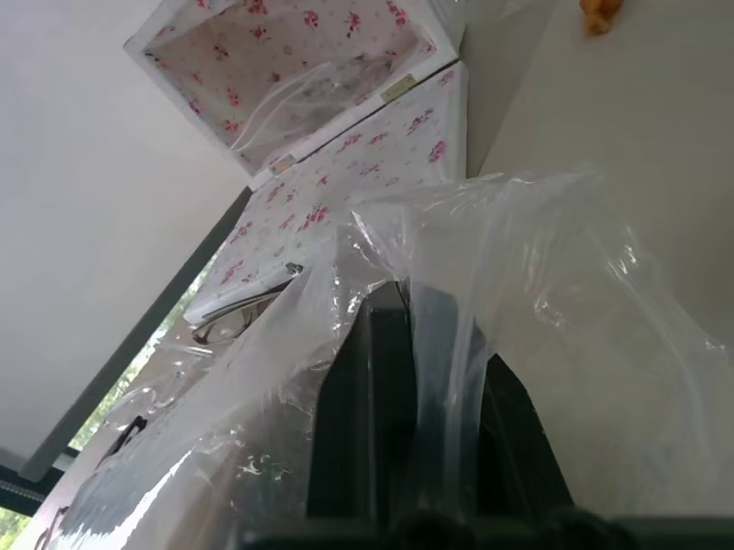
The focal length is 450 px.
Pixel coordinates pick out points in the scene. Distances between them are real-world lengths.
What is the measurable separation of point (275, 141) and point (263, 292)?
240mm

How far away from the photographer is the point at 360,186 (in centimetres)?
35.0

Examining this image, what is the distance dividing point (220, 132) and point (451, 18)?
0.898 feet

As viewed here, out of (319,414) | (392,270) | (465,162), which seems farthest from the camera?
(465,162)

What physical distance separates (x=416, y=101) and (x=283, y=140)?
0.18m

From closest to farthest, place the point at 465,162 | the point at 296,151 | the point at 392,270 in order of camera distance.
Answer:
1. the point at 392,270
2. the point at 465,162
3. the point at 296,151

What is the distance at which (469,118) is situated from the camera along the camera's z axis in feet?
1.24

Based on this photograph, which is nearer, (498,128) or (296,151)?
(498,128)

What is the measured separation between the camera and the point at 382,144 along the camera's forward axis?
385 millimetres

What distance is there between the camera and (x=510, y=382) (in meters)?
0.07

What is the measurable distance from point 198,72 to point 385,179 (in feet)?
1.06

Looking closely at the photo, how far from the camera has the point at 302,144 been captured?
0.48 meters

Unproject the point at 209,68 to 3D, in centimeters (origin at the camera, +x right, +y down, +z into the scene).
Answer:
(-18.8, -24.8, 53.4)

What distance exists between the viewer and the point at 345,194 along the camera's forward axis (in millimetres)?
355

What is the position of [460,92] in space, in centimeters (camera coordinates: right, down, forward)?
(7.8, -15.0, 36.8)

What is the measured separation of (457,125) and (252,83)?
12.97 inches

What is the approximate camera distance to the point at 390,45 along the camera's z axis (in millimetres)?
493

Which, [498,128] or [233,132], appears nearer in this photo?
[498,128]

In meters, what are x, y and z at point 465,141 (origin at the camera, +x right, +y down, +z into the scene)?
(0.074, -0.100, 0.337)

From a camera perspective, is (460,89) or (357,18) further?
(357,18)

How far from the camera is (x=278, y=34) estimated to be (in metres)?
0.54

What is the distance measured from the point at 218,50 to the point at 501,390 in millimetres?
577

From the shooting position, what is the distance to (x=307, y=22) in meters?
0.52
